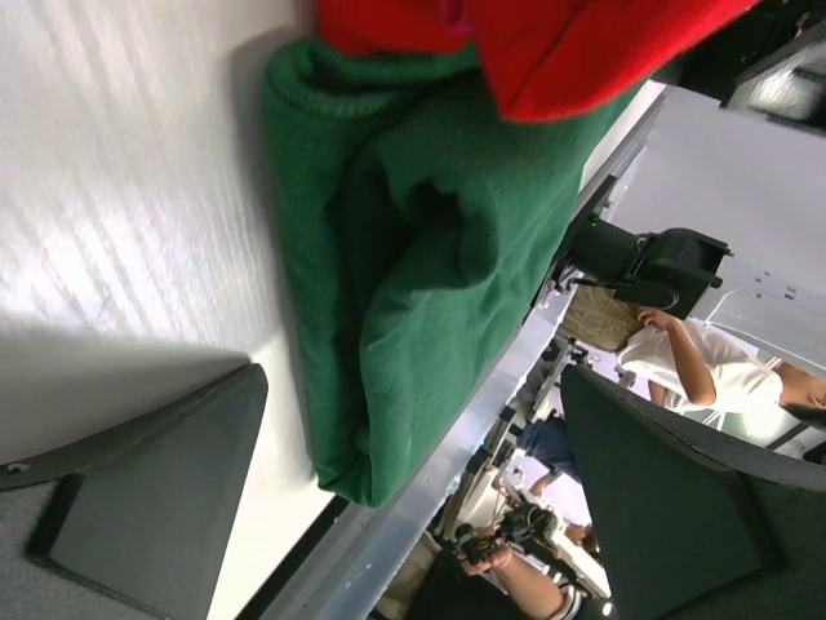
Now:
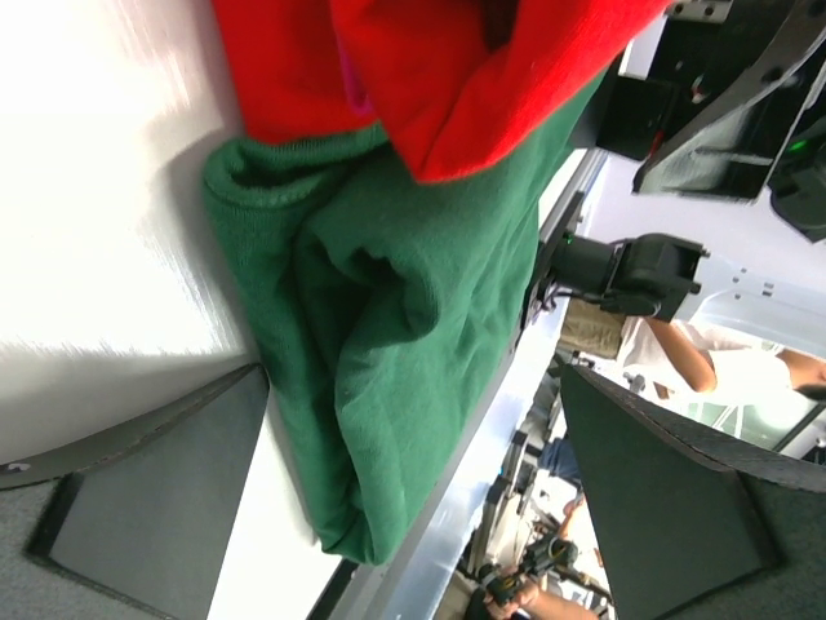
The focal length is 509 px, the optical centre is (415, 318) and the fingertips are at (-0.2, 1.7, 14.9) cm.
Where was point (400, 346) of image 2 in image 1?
[435, 293]
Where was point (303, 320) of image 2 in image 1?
[341, 251]
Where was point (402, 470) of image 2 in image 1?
[413, 419]
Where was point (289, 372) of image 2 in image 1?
[317, 301]
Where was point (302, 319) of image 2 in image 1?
[340, 249]
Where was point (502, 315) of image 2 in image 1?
[527, 279]
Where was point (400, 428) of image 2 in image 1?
[419, 376]
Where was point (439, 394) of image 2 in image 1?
[458, 349]
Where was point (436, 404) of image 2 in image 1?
[454, 359]
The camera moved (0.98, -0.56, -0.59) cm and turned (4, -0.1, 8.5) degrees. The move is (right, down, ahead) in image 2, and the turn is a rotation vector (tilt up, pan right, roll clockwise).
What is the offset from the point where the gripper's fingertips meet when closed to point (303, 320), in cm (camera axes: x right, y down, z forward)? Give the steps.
In image 1: (341, 251)
Lens distortion: small
Without the rotation = (341, 251) rotated by (-4, 0.1, -8.5) degrees = (336, 298)
Disparity in x = 336 - 303 = 33 px
Pixels from centre = 336 - 415 = -79 px
Depth = (focal length * move right - pixels from centre * move ahead) / disparity = (509 * 0.98 - (-79) * (-0.59)) / 33 = (498.82 - 46.61) / 33 = 452.21 / 33 = 13.7 cm
Right of the camera = (x - centre x) * depth / focal length = (303 - 415) * 13.7 / 509 = -3.0 cm
Down from the camera = (y - centre y) * depth / focal length = (320 - 318) * 13.7 / 509 = 0.1 cm
From the fingertips = (right, down, depth) - fingertips = (-3.0, 0.1, 13.7) - (-0.2, 1.7, 14.9) = (-2.8, -1.6, -1.2) cm
Would the fingertips close on that exact spot? no
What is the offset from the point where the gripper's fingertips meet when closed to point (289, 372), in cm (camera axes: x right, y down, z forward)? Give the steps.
In image 1: (317, 301)
Lens distortion: small
Without the rotation = (317, 301) rotated by (-4, 0.1, -8.5) degrees = (319, 351)
Disparity in x = 319 - 289 = 30 px
Pixels from centre = 319 - 415 = -96 px
Depth = (focal length * move right - pixels from centre * move ahead) / disparity = (509 * 0.98 - (-96) * (-0.59)) / 30 = (498.82 - 56.64) / 30 = 442.18 / 30 = 14.7 cm
Right of the camera = (x - centre x) * depth / focal length = (289 - 415) * 14.7 / 509 = -3.6 cm
Down from the camera = (y - centre y) * depth / focal length = (372 - 318) * 14.7 / 509 = 1.6 cm
From the fingertips = (right, down, depth) - fingertips = (-3.6, 1.6, 14.7) - (-0.2, 1.7, 14.9) = (-3.4, -0.1, -0.2) cm
Would the fingertips close on that exact spot? maybe
